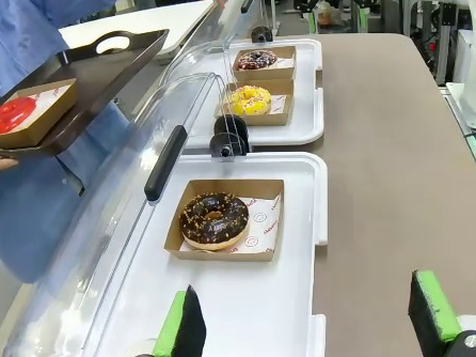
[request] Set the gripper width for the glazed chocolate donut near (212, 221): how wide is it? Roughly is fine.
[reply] 9 centimetres
